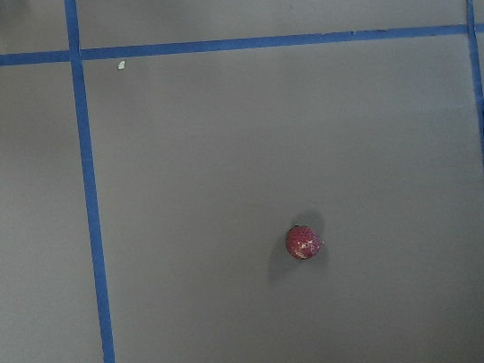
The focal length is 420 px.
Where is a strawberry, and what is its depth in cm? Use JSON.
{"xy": [303, 244], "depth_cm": 37.0}
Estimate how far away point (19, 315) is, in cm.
35.8
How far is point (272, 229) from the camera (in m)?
0.396
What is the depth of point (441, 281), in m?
0.424
